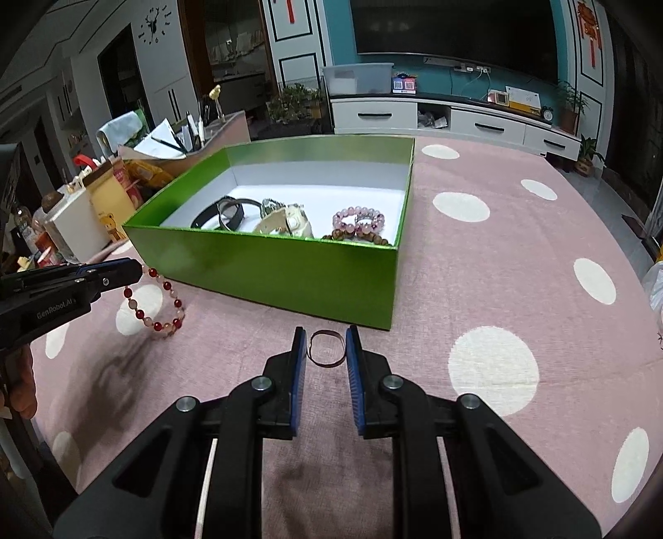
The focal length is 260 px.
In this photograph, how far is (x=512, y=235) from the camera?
22.6cm

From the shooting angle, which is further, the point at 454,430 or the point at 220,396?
the point at 220,396

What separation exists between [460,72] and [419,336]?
2162mm

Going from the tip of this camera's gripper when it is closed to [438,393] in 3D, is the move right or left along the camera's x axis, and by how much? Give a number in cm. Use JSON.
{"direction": "right", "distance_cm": 6.7}

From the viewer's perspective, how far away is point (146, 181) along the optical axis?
1.314ft

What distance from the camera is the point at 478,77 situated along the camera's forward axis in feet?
4.207

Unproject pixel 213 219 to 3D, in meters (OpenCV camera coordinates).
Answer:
(-0.156, -0.068, 0.318)

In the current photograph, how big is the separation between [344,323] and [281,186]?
0.249 m

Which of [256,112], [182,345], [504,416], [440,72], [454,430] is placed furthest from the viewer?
[256,112]

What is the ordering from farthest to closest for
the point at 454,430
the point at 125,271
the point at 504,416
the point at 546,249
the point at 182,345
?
the point at 546,249
the point at 182,345
the point at 125,271
the point at 504,416
the point at 454,430

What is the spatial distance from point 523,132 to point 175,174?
207.3 cm

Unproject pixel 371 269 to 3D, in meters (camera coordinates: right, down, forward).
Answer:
(0.023, 0.000, 0.135)

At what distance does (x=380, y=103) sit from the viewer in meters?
1.456

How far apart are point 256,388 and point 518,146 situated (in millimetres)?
2129

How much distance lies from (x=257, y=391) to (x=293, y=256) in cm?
8.7

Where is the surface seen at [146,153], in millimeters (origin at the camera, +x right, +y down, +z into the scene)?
(-331, -211, 343)

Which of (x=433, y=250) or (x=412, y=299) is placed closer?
(x=412, y=299)

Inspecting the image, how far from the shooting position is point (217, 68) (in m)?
2.625

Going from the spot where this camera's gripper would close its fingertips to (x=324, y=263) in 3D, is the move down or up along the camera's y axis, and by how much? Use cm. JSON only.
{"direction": "up", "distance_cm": 4.0}

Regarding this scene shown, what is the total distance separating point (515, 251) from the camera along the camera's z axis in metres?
0.208

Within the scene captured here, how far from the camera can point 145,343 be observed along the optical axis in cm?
18.6

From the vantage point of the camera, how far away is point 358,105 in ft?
4.928

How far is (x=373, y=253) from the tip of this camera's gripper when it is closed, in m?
0.050

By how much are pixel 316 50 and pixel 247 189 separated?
194.2cm

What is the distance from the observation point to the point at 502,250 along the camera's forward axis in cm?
21.2

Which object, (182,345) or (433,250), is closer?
(182,345)

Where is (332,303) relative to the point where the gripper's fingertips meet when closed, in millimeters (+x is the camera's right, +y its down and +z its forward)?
(2, -14, 39)
